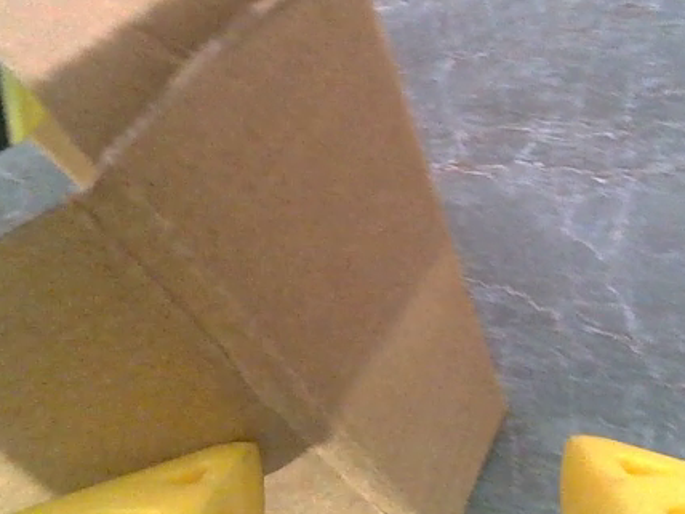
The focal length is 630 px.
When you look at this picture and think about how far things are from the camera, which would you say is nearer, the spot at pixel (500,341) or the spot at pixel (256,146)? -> the spot at pixel (256,146)
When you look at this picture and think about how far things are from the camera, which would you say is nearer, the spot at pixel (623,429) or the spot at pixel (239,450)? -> the spot at pixel (239,450)
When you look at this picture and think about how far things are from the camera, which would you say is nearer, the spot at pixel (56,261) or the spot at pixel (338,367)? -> the spot at pixel (56,261)
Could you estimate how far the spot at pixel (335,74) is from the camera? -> 8 cm
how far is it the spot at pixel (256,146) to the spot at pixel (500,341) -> 13 cm
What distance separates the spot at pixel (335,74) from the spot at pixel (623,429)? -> 13 cm
